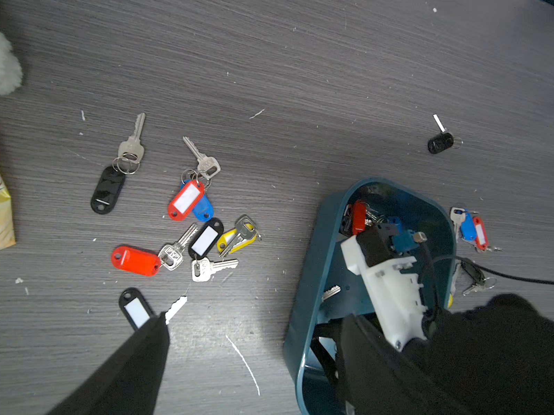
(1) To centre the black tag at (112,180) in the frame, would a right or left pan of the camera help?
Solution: Left.
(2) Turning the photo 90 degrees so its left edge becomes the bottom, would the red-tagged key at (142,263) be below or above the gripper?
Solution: Below.
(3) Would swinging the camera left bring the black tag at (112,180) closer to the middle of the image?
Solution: Yes.
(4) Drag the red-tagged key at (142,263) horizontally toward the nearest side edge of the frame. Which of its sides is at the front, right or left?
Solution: Left.
